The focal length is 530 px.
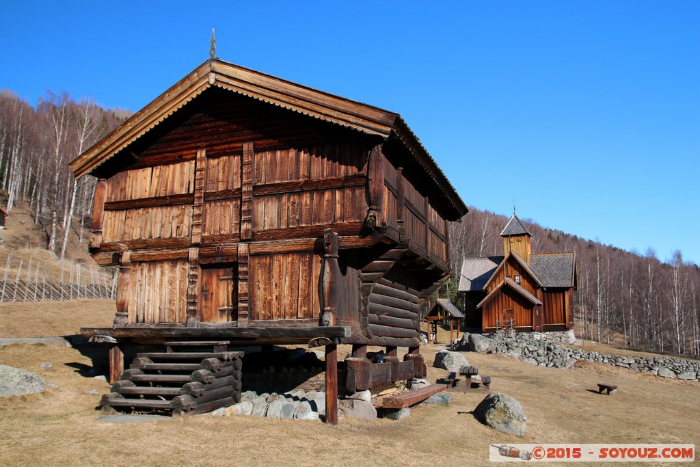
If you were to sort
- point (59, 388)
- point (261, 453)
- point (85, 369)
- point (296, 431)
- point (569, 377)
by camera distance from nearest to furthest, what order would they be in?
point (261, 453)
point (296, 431)
point (59, 388)
point (85, 369)
point (569, 377)

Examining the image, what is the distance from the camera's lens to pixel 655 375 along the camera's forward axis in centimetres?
3259

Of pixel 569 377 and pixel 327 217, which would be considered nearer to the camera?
pixel 327 217

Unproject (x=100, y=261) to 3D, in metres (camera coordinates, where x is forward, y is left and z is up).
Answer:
(15.46, 7.28, -0.82)

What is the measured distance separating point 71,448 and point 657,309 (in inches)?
2815

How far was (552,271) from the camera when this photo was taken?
48312 millimetres

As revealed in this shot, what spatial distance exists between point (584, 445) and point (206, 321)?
10.1 meters

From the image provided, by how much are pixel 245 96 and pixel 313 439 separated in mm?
9080

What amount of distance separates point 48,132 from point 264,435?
6195 cm

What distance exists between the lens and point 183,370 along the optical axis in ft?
40.4

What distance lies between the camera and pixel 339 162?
1321 cm

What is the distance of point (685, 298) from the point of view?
6550 cm

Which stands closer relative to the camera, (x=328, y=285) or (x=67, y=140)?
(x=328, y=285)

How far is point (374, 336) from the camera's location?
1476cm

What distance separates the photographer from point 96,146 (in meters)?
15.0

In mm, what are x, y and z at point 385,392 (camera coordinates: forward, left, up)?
(16641, -1129, -5012)

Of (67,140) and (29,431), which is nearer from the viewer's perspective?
(29,431)

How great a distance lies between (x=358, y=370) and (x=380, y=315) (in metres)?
2.58

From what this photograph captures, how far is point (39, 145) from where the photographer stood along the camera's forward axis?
61.7 meters

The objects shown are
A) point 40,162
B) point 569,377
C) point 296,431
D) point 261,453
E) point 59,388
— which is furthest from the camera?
point 40,162

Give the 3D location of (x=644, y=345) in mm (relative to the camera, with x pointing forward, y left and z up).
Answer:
(67000, -37284, -14203)

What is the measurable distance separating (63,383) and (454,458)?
31.5ft

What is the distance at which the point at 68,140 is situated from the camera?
59.2 m
